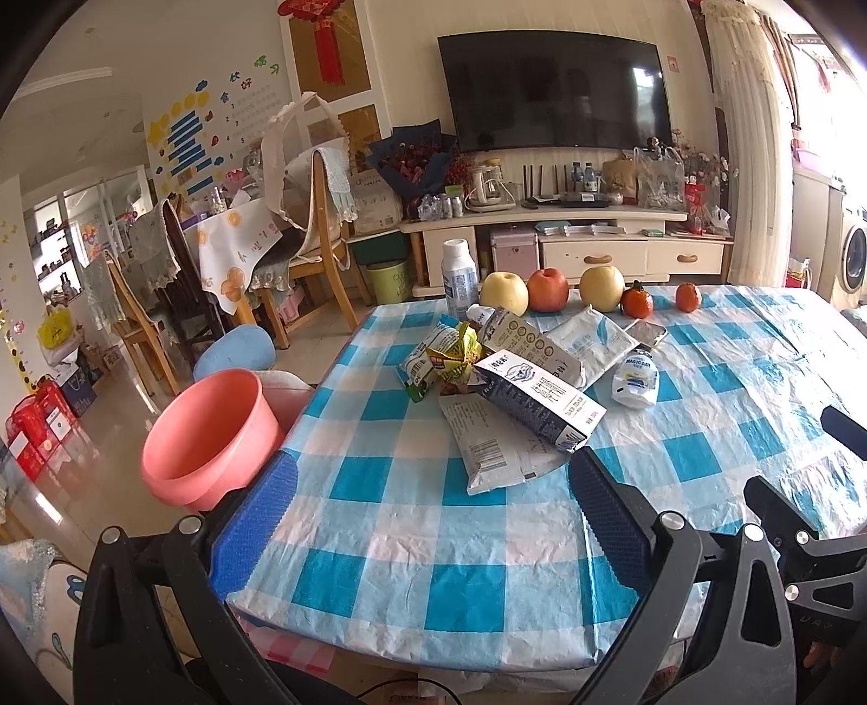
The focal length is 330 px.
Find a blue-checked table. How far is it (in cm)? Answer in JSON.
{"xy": [433, 542], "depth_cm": 24.4}
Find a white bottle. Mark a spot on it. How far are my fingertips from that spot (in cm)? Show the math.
Where the fingertips would meet: pixel (435, 446), depth ≈ 13.1 cm
White bottle: pixel (459, 276), depth ≈ 50.7 cm
Ahead = object depth − fingertip depth = 50.7 − 13.1 = 37.6 cm
Right of the fingertips ≈ 3.7 cm
Down from the fingertips ≈ -16.2 cm
Distance = √(ahead² + right² + down²) = √(37.6² + 3.7² + (-16.2)²) = 41.1 cm
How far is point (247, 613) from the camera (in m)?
0.19
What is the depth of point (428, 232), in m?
1.49
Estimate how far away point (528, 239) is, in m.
1.42
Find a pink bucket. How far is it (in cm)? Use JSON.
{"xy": [208, 434], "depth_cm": 43.2}
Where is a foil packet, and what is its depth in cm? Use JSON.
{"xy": [644, 332], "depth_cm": 42.4}
